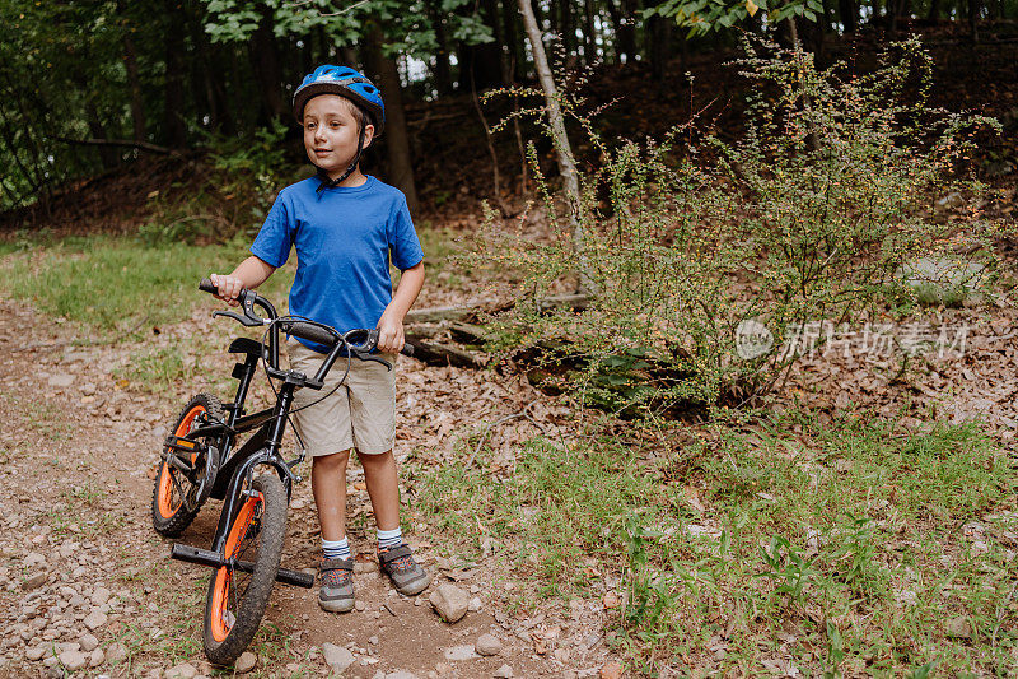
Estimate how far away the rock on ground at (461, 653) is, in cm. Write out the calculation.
Endpoints: (444, 655), (476, 651)
Real span ≈ 13.7 cm
Span in the image = sqrt((476 - 444)^2 + (655 - 651)^2) = 32 px
Focal length ≈ 680 px
Depth = focal length * real span / span in the image = 680 * 13.7 / 32 = 291.1 cm
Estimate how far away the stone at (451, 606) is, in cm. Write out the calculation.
Endpoints: (437, 587), (464, 615)
Real span ≈ 18.1 cm
Span in the image = sqrt((464 - 437)^2 + (615 - 587)^2) = 39 px
Depth = focal length * real span / span in the image = 680 * 18.1 / 39 = 315.6 cm
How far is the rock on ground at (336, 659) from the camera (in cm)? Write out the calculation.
Endpoints: (323, 643), (346, 669)
Real span ≈ 14.7 cm
Span in the image = sqrt((346 - 323)^2 + (669 - 643)^2) = 35 px
Depth = focal length * real span / span in the image = 680 * 14.7 / 35 = 285.6 cm
